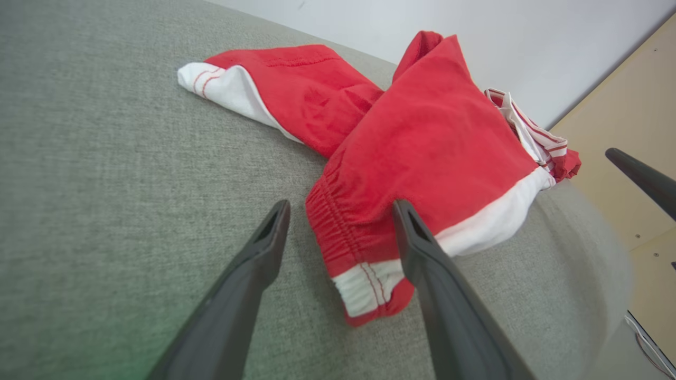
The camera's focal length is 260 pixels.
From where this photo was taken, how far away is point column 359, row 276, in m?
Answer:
0.10 meters
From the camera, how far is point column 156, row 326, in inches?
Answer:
3 inches
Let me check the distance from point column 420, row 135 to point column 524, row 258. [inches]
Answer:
6 inches
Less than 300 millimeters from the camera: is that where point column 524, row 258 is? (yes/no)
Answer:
yes
